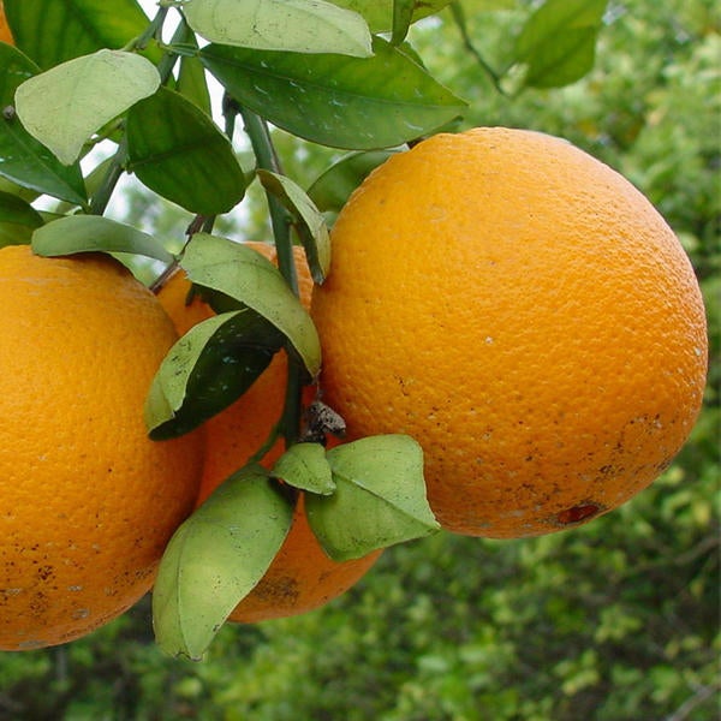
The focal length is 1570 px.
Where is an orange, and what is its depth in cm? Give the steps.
Location: (513, 329)
Edges: (391, 160), (632, 495)
Size in the image = sqrt((632 - 391)^2 + (495 - 160)^2) = 413 px
True size: about 8.0 cm
Depth = focal length * true size / size in the image = 1570 * 8.0 / 413 = 30.4 cm
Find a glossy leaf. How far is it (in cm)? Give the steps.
Location: (335, 94)
Edges: (206, 65), (458, 113)
Size in the image = sqrt((458 - 206)^2 + (113 - 65)^2) = 257 px
True size: about 5.2 cm
Depth = focal length * true size / size in the image = 1570 * 5.2 / 257 = 31.8 cm
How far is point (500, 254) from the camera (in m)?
0.300
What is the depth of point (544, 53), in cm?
42.2
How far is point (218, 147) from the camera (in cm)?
31.1
